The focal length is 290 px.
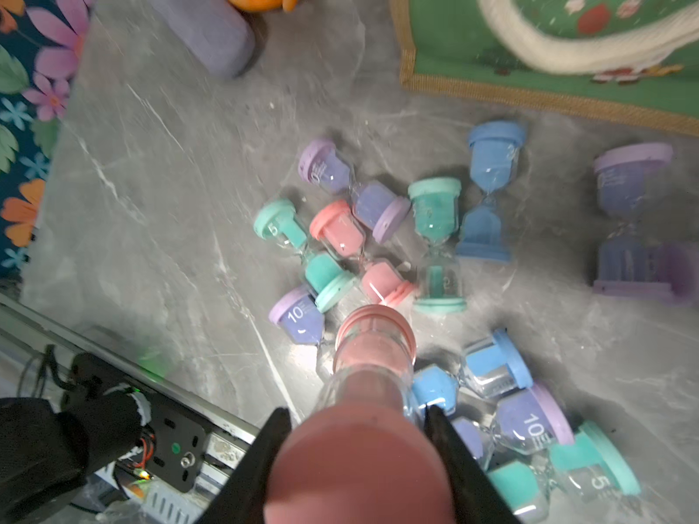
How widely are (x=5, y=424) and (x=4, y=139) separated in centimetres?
39.5

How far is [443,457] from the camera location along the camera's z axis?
0.262 ft

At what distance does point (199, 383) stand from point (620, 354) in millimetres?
389

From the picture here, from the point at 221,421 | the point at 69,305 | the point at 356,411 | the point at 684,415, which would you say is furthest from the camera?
the point at 69,305

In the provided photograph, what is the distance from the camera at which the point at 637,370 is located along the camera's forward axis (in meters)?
0.233

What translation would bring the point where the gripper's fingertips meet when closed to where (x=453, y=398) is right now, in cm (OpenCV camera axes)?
(8.1, 5.4, 14.8)

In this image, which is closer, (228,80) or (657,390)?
(657,390)

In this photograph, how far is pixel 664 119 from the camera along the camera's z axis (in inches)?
8.98

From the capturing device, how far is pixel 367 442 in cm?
6.9

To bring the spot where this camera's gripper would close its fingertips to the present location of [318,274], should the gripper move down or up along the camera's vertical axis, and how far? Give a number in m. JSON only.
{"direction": "up", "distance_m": 0.039}

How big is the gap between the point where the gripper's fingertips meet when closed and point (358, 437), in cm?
2.8

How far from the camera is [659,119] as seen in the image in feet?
0.751

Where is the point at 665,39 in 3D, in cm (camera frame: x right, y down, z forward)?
(15.0, -9.8, 14.0)

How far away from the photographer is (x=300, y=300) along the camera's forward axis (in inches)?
10.28

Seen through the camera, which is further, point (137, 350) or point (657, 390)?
point (137, 350)

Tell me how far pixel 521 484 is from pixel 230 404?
0.885 feet

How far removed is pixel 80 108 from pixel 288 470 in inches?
20.53

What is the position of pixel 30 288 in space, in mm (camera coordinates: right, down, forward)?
(-430, 33, 386)

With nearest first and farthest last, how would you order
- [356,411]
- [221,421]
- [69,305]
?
[356,411] → [221,421] → [69,305]

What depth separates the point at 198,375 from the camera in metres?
0.320

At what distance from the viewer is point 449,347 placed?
264 mm

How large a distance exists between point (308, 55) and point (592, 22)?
23.6 cm

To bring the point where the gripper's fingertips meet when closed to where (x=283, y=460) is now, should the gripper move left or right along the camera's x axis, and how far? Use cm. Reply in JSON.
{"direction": "left", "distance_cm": 1.9}

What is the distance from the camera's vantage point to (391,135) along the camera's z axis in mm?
279

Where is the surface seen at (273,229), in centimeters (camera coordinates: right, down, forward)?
(-6.8, -2.8, 26.3)

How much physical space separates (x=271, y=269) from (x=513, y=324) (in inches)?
9.05

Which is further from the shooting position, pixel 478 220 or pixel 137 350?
pixel 137 350
